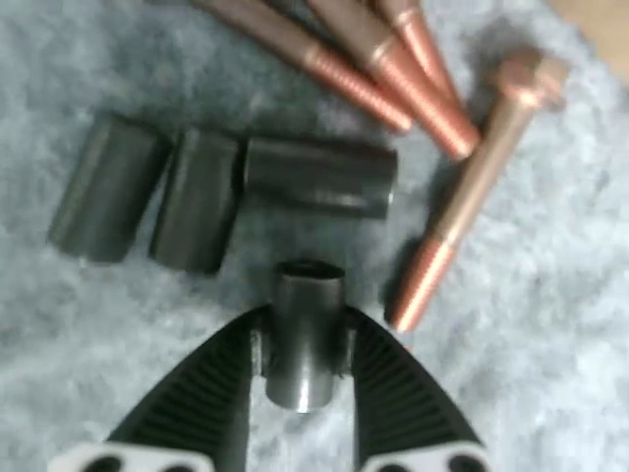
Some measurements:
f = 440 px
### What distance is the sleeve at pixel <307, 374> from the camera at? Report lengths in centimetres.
10.4 centimetres.

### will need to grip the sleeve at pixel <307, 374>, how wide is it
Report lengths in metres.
Close to 0.018 metres.

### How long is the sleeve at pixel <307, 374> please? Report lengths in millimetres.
Roughly 37 millimetres.

